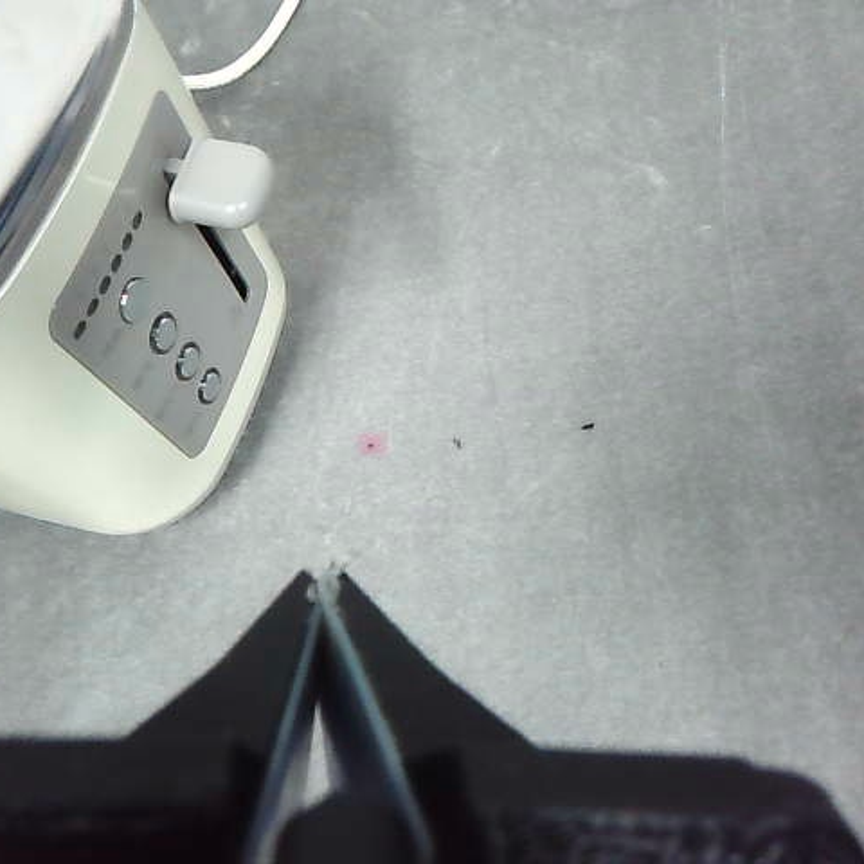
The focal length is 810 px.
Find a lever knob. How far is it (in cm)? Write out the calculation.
Location: (220, 182)
Edges: (174, 178), (268, 190)
Span in the image = sqrt((268 - 174)**2 + (190 - 178)**2) = 95 px
Real span ~ 2.9 cm
Distance = focal length * real span / span in the image = 810 * 2.9 / 95 = 24.7 cm
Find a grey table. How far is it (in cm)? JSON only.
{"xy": [612, 324], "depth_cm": 34.3}
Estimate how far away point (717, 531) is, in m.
0.30
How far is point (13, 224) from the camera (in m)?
0.20
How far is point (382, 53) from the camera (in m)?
0.43
